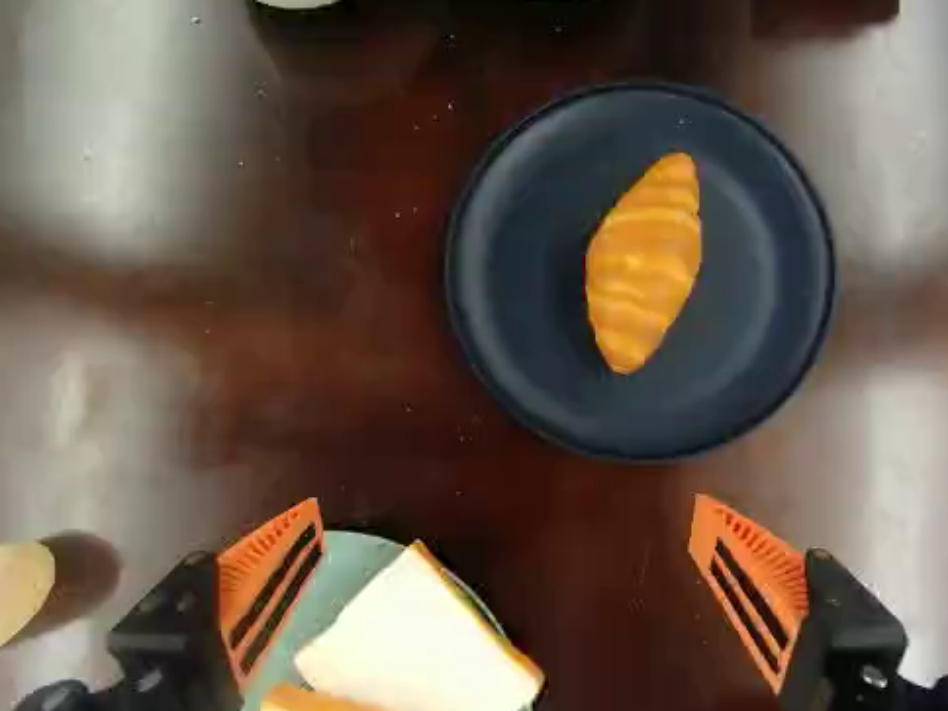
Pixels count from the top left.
- width across the orange-brown croissant at x=641, y=267: 0.07 m.
- the orange-brown croissant at x=641, y=267 len: 0.13 m.
- camera range to the dark blue plate at x=737, y=351: 0.31 m.
